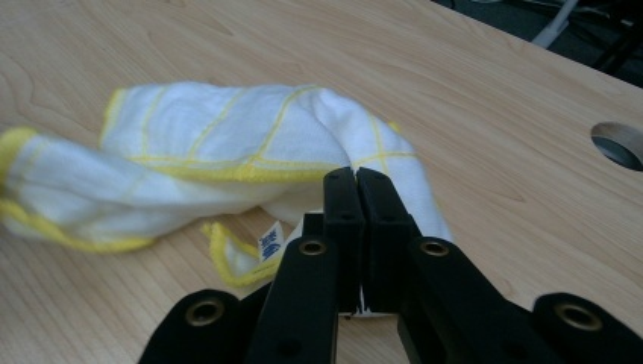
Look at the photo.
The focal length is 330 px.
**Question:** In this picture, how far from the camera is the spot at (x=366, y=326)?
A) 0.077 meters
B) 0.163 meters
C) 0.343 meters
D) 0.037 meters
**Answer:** B

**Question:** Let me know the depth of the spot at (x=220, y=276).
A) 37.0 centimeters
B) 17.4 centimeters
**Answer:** B

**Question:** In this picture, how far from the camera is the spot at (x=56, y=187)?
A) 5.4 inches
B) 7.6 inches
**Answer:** A

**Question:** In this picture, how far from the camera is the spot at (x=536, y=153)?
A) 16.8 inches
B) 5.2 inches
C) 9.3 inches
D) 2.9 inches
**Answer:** C

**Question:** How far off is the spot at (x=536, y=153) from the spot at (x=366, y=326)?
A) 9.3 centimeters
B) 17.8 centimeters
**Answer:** B

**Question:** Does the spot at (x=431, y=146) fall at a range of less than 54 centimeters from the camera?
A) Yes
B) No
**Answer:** A

